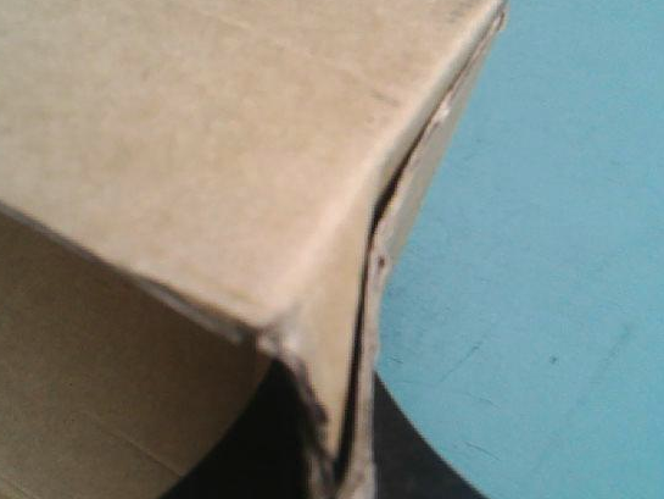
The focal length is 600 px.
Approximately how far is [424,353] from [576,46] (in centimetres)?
18.9

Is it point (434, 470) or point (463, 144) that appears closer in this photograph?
point (434, 470)

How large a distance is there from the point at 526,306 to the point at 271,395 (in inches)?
9.15

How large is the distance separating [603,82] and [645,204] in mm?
70

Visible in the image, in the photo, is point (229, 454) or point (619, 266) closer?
point (229, 454)

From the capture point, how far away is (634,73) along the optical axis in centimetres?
33.3

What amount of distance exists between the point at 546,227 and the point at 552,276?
2.5 centimetres

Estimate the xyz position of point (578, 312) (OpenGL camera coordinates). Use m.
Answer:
(0.122, -0.031, -0.305)

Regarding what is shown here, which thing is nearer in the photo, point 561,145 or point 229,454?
point 229,454

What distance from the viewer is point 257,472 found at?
0.077 metres

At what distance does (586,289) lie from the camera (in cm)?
30.8

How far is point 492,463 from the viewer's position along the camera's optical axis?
28.8cm

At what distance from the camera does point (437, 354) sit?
0.974 ft

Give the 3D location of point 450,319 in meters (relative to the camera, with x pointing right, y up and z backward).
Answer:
(0.058, -0.034, -0.301)

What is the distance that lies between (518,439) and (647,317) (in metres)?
0.090

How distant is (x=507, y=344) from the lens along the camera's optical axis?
0.300 meters

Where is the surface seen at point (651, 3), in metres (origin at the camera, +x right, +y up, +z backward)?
(0.178, 0.138, -0.343)

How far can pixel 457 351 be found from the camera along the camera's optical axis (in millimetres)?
298

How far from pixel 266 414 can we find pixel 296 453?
10mm

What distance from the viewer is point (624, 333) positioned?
304mm

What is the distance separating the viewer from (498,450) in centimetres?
28.9
